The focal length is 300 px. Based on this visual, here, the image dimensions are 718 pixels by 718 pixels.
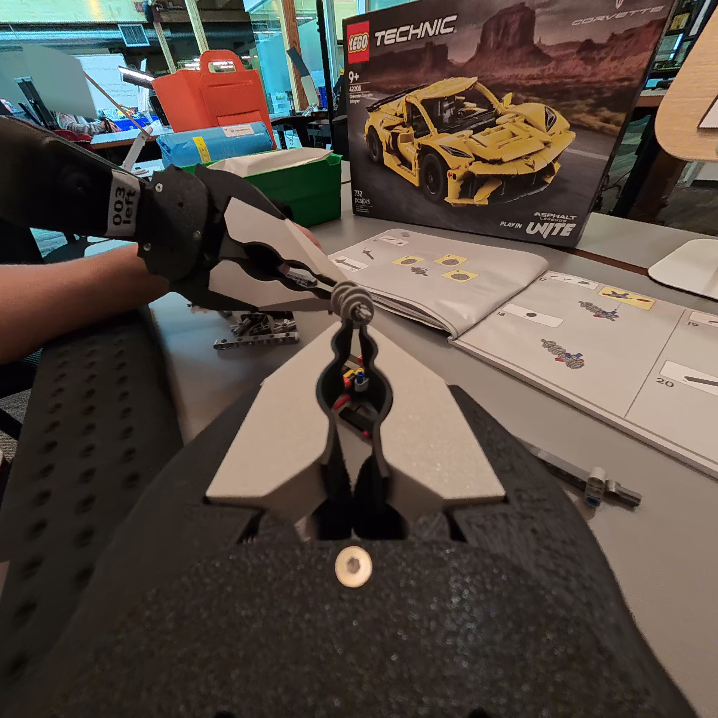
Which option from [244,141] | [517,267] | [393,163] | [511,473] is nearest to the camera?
[511,473]

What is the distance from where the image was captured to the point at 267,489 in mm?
65

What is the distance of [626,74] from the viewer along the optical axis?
30.6 cm

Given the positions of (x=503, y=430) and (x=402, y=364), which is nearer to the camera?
(x=503, y=430)

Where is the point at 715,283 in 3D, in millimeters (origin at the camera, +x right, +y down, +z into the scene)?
(379, -80, 321)

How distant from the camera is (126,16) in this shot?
4.57 meters

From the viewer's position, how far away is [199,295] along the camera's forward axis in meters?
0.21

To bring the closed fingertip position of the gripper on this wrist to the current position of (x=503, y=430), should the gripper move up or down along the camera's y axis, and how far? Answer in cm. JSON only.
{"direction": "down", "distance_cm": 3.4}

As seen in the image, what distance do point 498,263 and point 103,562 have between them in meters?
0.42

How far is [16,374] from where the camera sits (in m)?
0.34

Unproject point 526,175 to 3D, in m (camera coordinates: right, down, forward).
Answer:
(0.221, -0.243, 0.398)

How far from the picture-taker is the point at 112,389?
246 millimetres

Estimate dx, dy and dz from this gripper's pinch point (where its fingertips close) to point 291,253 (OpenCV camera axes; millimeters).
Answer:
(-42, -52, 41)

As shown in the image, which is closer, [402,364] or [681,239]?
[402,364]

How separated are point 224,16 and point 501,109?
742.5 centimetres

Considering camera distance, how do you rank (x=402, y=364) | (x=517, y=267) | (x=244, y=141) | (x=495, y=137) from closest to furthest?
1. (x=402, y=364)
2. (x=517, y=267)
3. (x=495, y=137)
4. (x=244, y=141)

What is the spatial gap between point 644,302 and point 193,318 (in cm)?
48.7

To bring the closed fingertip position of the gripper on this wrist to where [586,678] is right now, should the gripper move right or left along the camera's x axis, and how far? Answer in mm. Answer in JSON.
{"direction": "right", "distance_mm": 30}

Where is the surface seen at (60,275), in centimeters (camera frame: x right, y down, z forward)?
(-28.5, -8.0, 28.8)

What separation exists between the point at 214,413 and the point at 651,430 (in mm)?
315

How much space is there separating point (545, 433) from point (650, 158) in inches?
60.35

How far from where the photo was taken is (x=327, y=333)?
0.12 meters

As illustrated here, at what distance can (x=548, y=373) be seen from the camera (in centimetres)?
24.4

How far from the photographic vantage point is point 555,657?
40 millimetres

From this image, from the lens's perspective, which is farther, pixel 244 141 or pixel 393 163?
pixel 244 141

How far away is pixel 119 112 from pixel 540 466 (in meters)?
4.68

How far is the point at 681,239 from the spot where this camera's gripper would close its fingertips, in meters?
0.53
